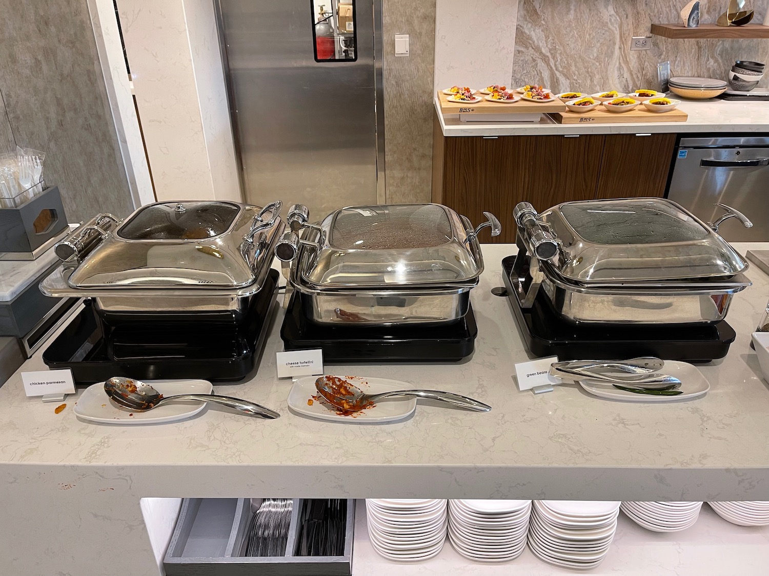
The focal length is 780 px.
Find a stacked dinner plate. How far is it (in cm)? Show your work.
Pixel: (572, 531)
Endpoints: (528, 535), (616, 528)
Span in pixels = √((616 − 528)² + (535 − 528)²) = 88 px
Physical span ≈ 15.2 cm
Depth = focal length × physical span / span in pixels = 780 × 15.2 / 88 = 134.7 cm
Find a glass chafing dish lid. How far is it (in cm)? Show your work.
Pixel: (638, 242)
Endpoints: (551, 232), (747, 262)
Span in pixels = √((747 − 551)² + (262 − 232)²) = 198 px
Physical span ≈ 33.9 cm
Depth = focal length × physical span / span in pixels = 780 × 33.9 / 198 = 133.5 cm
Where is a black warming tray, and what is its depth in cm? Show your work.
Pixel: (163, 346)
Endpoints: (43, 358), (264, 337)
Span in pixels = √((264 − 43)² + (358 − 337)²) = 222 px
Physical span ≈ 38.6 cm
Depth = focal length × physical span / span in pixels = 780 × 38.6 / 222 = 135.6 cm
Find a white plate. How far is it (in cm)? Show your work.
Pixel: (156, 416)
Endpoints: (75, 411), (211, 391)
Span in pixels = √((211 − 75)² + (411 − 391)²) = 137 px
Physical span ≈ 23.0 cm
Depth = focal length × physical span / span in pixels = 780 × 23.0 / 137 = 130.9 cm
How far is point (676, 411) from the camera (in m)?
1.290
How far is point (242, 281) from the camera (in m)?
1.287
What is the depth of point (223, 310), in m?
1.314
